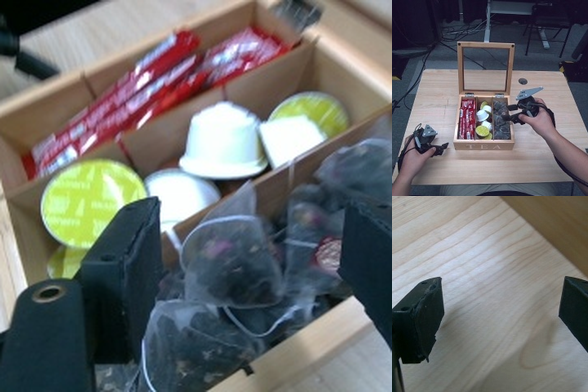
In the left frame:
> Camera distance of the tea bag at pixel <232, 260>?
15.3 centimetres.
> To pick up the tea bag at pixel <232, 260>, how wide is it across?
3.8 centimetres.
